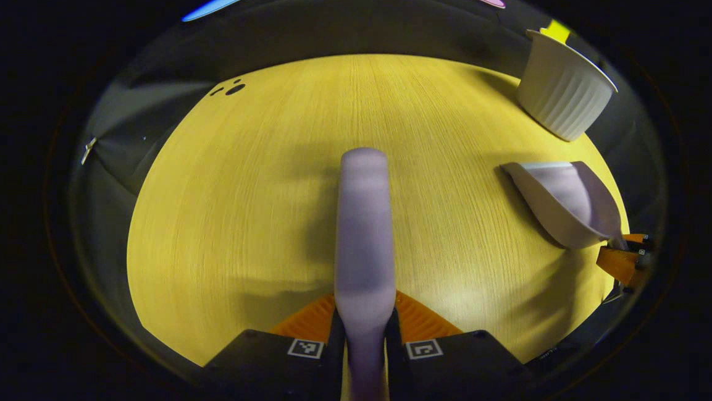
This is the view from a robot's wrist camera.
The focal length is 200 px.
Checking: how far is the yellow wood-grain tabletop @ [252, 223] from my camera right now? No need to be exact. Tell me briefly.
From the viewpoint of this photo, the yellow wood-grain tabletop @ [252, 223] is 7in away.
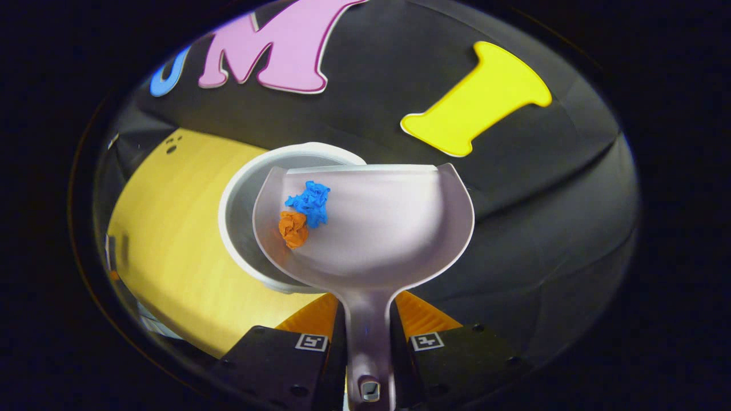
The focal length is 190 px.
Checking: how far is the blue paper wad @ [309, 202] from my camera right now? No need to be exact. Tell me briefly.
From the viewpoint of this photo, the blue paper wad @ [309, 202] is 7in away.
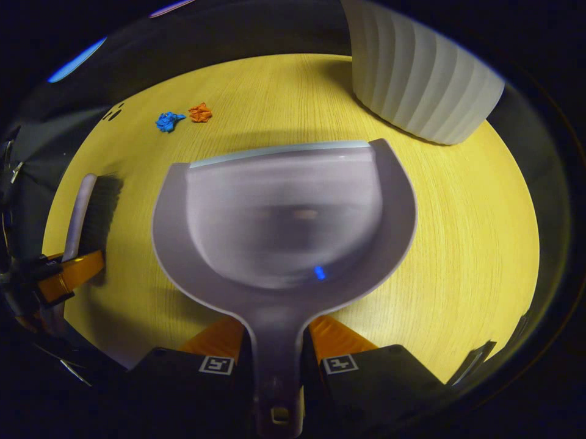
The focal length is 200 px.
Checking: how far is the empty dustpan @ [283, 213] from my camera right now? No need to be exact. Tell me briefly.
From the viewpoint of this photo, the empty dustpan @ [283, 213] is 6in away.
